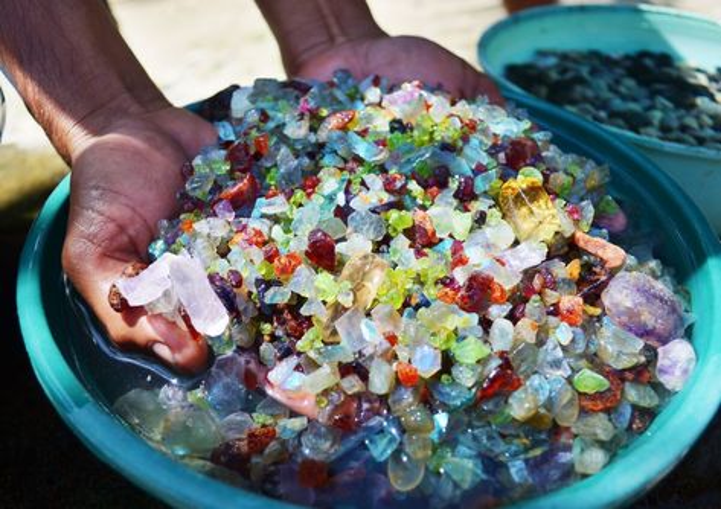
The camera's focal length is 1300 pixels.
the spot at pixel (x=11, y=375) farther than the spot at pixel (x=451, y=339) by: 189 millimeters.
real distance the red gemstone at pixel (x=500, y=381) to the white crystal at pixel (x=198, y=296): 172 millimeters.
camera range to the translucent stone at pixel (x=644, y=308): 728 millimeters.
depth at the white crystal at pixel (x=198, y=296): 718 millimeters.
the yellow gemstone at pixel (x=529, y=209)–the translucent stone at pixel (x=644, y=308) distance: 88 millimeters.
